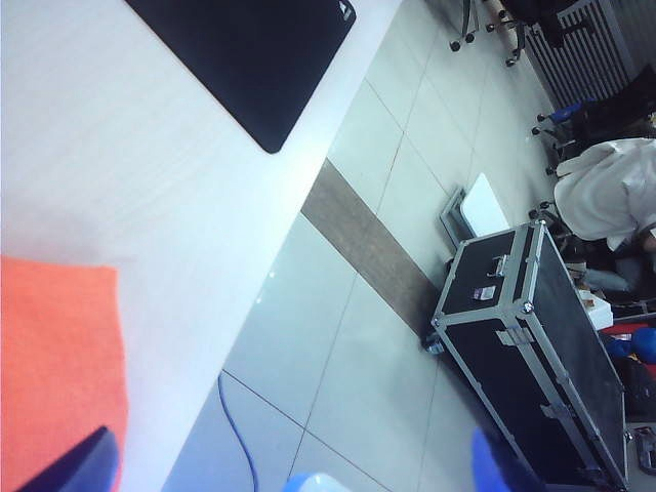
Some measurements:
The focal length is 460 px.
1. How far in front of the end effector tip, along its axis, is the rag in centimetres?
13 cm
2. Is the rag right of the gripper or left of it?
Left
